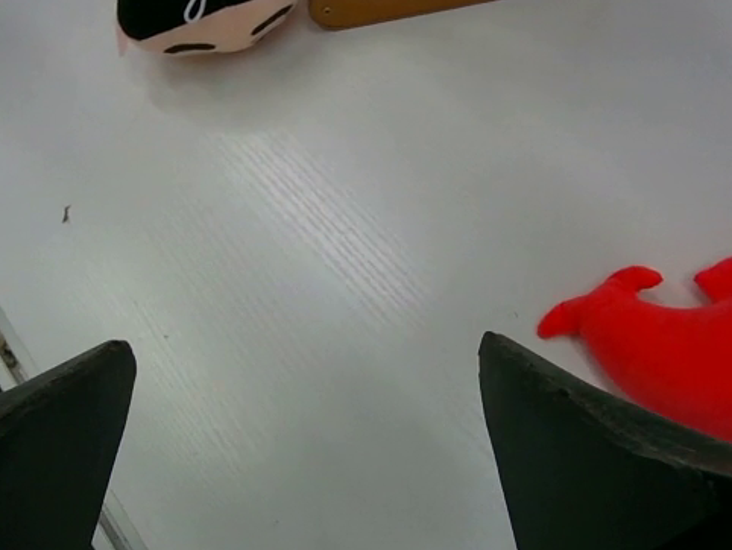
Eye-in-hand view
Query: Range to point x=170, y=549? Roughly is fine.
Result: ~32 centimetres
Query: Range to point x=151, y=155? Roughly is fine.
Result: ~39 centimetres
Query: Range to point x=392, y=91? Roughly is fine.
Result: ~38 centimetres
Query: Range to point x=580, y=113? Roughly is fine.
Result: ~36 centimetres
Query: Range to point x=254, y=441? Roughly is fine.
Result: ~33 centimetres
